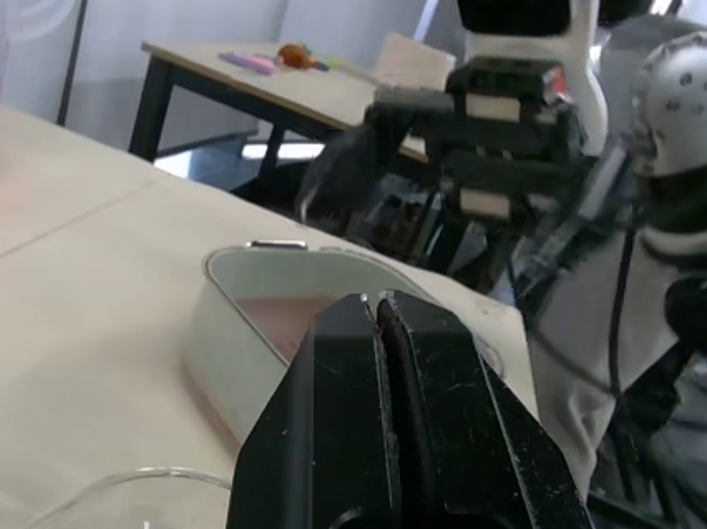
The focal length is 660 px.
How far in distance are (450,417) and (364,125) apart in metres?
0.199

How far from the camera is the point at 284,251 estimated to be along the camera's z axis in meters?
0.422

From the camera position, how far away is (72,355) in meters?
0.360

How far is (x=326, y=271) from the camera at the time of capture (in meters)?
0.441

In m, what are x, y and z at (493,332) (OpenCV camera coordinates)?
(0.126, 0.062, 0.601)

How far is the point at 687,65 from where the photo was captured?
297 mm

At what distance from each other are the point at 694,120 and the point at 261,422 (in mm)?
303

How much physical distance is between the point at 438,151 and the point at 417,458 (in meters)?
0.199

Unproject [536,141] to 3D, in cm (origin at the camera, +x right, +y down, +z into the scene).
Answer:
(6.4, -4.3, 23.2)

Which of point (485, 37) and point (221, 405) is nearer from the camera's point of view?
point (485, 37)

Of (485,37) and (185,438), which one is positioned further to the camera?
(185,438)

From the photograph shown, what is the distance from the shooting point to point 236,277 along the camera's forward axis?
1.301 feet

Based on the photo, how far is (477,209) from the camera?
249mm

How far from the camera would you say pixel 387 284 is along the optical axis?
44.0 centimetres

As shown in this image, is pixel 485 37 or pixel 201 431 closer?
pixel 485 37

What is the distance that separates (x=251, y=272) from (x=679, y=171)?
243mm

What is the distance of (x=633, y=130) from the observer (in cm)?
31.8

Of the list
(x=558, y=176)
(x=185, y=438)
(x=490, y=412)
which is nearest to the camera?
(x=490, y=412)

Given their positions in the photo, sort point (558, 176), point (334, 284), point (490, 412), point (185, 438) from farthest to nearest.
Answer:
point (334, 284) > point (185, 438) > point (558, 176) > point (490, 412)

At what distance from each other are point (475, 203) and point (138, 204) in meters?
0.416

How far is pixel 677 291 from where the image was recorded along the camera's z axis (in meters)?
0.379

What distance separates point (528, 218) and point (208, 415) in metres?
0.206

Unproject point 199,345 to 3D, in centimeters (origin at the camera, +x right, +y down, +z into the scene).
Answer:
(-8.4, 4.4, 35.2)
